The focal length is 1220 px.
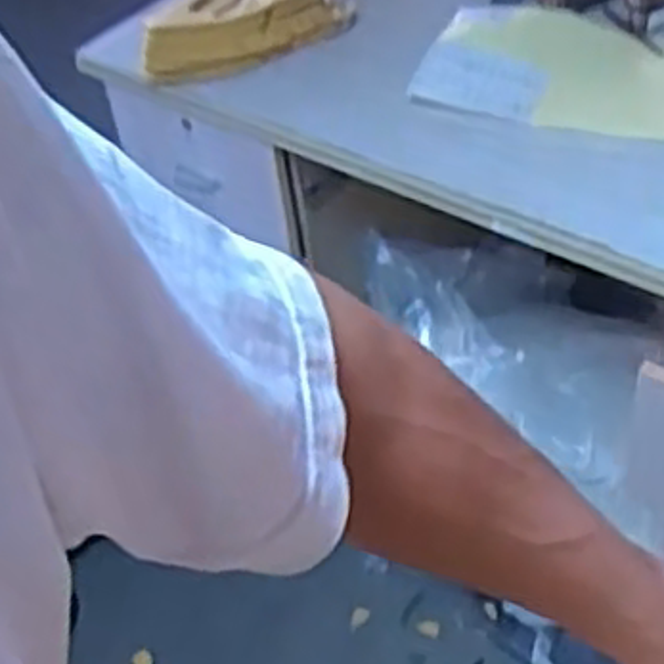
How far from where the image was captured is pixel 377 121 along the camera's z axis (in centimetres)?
139.2

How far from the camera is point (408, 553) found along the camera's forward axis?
1.687 feet

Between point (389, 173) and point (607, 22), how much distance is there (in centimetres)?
39.5

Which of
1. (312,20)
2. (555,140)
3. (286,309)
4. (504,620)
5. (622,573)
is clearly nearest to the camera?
(286,309)

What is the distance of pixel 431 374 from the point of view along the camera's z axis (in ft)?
1.577

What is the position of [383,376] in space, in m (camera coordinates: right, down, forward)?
(0.020, 0.017, 0.465)

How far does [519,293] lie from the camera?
66.37 inches

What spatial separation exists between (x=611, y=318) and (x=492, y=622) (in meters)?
0.463

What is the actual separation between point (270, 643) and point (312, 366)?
144.3cm

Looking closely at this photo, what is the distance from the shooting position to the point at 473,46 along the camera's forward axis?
1.439 m

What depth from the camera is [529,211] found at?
120.8 cm

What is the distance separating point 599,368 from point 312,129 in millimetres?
500

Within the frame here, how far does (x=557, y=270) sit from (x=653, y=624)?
116.6 centimetres

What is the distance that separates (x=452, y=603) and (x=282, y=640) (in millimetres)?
259

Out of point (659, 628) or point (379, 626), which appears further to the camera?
point (379, 626)

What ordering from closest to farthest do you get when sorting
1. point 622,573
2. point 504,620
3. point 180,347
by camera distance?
point 180,347
point 622,573
point 504,620

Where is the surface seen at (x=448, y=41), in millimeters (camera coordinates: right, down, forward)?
(140, -348, 1455)

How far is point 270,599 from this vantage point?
1.884 m

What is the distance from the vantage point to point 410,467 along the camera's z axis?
488mm

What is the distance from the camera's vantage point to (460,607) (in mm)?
1753

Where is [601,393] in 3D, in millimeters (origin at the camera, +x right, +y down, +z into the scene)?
(350, 79, 1565)

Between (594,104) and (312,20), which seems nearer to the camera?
(594,104)

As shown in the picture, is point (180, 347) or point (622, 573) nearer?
point (180, 347)
